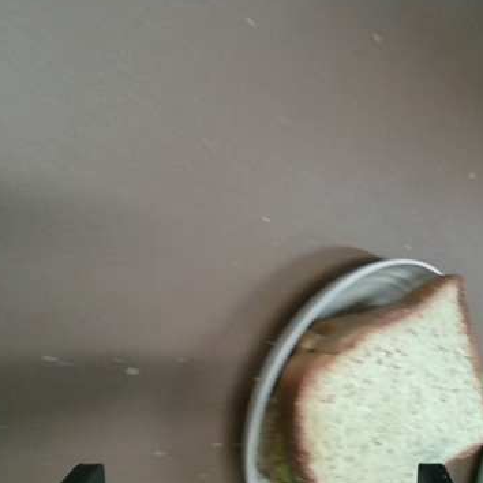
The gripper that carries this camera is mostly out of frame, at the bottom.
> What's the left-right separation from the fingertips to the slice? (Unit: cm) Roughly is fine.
right by 6
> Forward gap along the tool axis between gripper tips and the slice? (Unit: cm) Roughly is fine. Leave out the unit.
14
